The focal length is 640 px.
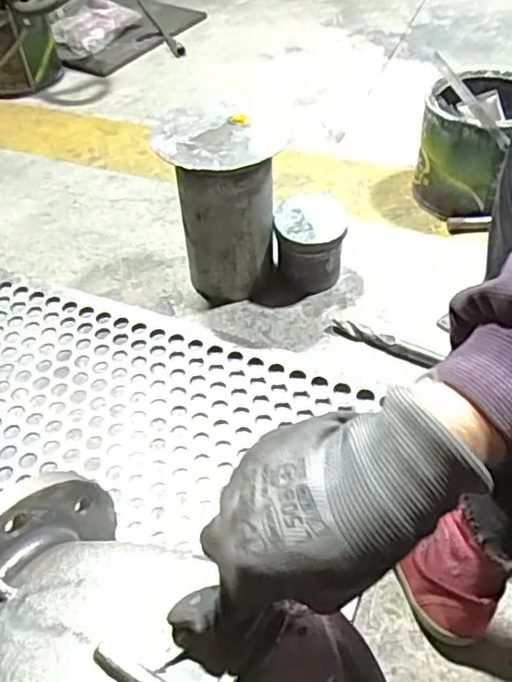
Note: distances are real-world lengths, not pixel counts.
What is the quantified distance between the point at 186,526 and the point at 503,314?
1.429 feet

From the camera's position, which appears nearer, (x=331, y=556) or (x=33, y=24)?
(x=331, y=556)

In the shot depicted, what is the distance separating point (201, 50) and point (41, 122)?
0.402 metres

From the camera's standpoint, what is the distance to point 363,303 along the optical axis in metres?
0.839

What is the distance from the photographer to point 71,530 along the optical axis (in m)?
0.471

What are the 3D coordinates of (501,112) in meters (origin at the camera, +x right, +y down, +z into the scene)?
(0.335, -0.312, 0.887)

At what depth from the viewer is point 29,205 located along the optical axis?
100.0cm

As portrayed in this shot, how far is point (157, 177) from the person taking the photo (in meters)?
1.039

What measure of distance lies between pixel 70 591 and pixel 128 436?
0.335 meters

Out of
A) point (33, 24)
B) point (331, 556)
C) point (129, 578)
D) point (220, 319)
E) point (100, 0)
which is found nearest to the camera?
point (331, 556)

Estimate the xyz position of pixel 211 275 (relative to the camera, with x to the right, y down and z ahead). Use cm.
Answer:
(-5.7, -8.4, 82.2)

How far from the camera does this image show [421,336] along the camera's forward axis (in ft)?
2.575

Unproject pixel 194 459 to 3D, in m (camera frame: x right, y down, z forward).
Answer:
(-0.066, 0.126, 0.684)

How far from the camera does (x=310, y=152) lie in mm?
1074

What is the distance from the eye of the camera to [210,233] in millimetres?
772

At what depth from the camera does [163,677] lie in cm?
32.5

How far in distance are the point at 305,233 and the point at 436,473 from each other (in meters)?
0.565

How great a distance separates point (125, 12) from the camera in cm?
140.2

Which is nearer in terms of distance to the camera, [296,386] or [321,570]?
[321,570]

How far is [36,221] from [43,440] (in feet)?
1.332

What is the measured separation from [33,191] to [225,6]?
761mm

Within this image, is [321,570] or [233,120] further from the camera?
[233,120]

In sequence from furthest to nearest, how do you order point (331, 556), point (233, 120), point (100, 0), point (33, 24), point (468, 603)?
point (100, 0), point (33, 24), point (233, 120), point (468, 603), point (331, 556)
